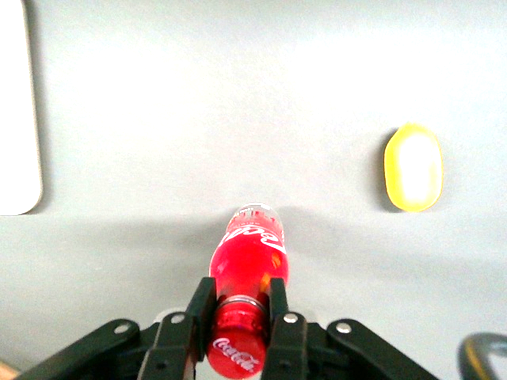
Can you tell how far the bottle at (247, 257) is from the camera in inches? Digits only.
6.6
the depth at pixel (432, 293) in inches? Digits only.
13.6
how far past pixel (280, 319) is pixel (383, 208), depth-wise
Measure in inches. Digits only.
9.0
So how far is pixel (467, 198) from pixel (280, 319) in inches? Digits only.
12.4
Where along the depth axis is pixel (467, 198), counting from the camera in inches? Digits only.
13.0
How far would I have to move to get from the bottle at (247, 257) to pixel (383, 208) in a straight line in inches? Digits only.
8.9
